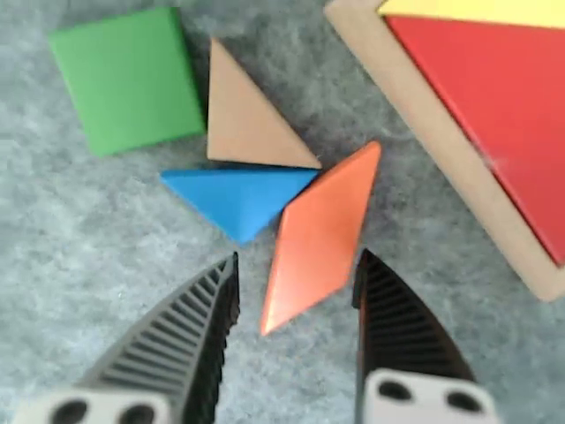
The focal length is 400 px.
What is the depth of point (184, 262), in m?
0.142
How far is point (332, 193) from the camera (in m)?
0.119
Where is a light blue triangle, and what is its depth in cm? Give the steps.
Position in the image: (239, 195)
Opposite edges: (240, 168), (244, 243)
Apparent size = √((244 − 240)² + (243 − 168)²) = 75 px
Physical size ≈ 2.4 cm
Depth = focal length × physical size / apparent size = 400 × 2.4 / 75 = 12.8 cm
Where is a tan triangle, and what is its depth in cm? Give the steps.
Position in the image: (243, 119)
Opposite edges: (206, 152), (268, 101)
Apparent size = √((268 − 206)² + (152 − 101)²) = 80 px
Physical size ≈ 2.3 cm
Depth = focal length × physical size / apparent size = 400 × 2.3 / 80 = 11.5 cm
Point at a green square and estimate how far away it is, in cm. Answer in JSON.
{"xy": [126, 79], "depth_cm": 11.2}
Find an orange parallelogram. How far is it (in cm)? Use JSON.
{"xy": [320, 231], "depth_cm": 12.4}
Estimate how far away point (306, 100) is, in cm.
12.2
